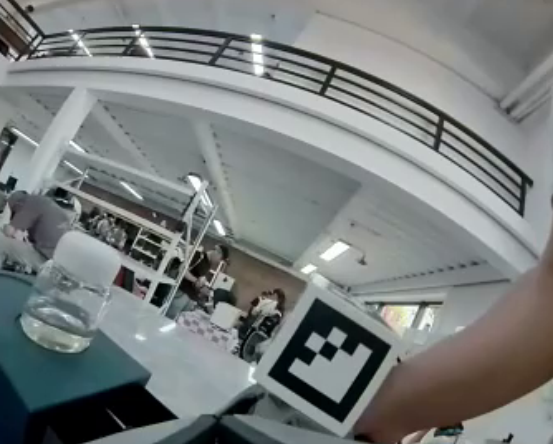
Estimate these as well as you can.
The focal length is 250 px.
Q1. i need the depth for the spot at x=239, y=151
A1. 3629mm

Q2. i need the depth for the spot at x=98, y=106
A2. 3343mm

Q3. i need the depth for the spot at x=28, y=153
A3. 5195mm

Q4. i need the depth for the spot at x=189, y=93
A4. 2541mm

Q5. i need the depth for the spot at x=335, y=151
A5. 2387mm

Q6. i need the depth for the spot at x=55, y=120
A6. 2416mm

